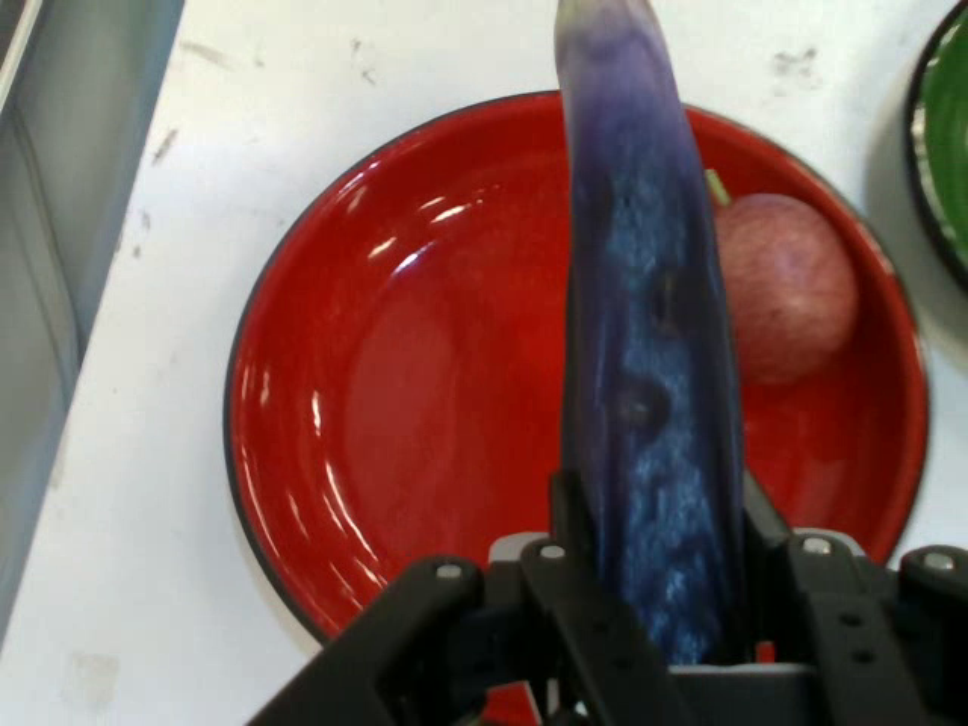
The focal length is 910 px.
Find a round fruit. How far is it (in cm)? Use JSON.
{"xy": [787, 289], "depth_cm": 29.8}
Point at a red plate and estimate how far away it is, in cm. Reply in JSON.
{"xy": [410, 394], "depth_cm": 35.4}
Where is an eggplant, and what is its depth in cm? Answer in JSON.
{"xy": [651, 380], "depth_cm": 15.6}
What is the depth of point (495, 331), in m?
0.360
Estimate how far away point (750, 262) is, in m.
0.300
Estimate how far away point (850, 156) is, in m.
0.377
